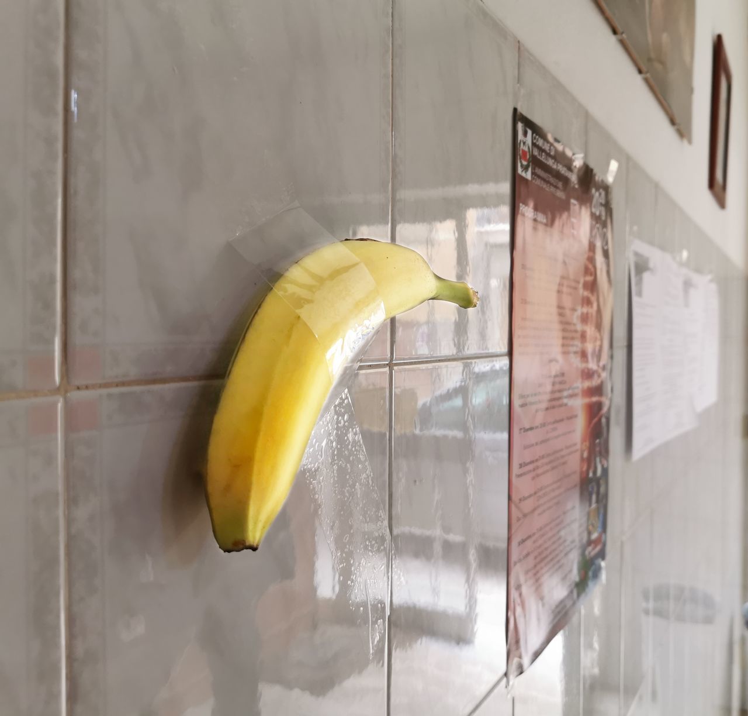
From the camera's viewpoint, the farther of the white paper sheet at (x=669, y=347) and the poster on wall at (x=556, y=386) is the white paper sheet.
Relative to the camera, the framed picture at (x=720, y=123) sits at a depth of 184.0 centimeters.
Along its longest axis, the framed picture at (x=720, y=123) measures 32.8 centimeters.
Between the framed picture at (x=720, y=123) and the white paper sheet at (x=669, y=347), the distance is 65.2 centimeters.
